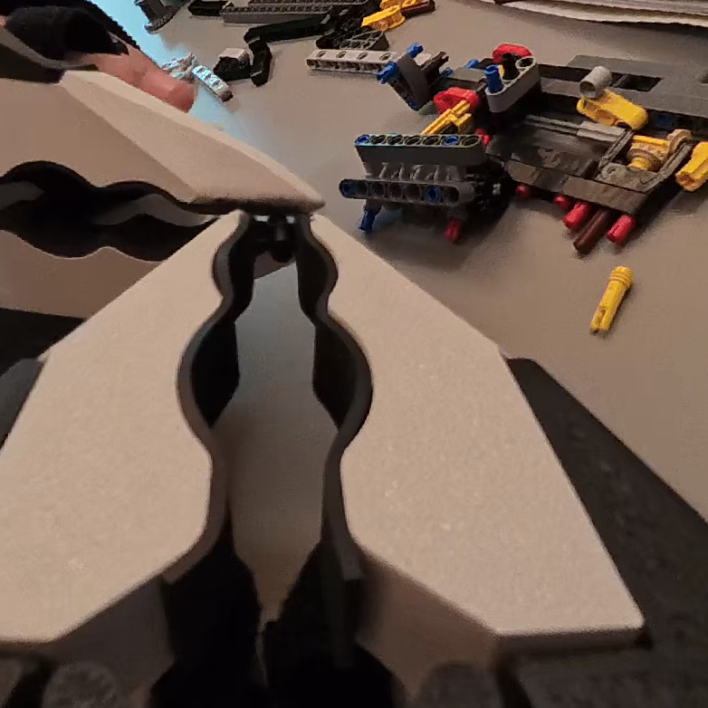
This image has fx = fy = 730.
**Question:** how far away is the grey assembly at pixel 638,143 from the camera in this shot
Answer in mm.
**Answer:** 236 millimeters.

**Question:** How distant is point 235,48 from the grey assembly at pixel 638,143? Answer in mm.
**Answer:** 304 millimeters.

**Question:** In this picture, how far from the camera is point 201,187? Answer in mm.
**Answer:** 149 millimeters.

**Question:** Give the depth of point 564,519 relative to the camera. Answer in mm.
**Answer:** 78 millimeters.

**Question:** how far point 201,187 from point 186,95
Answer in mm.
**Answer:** 50 millimeters.

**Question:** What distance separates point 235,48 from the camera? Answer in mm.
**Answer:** 452 millimeters.

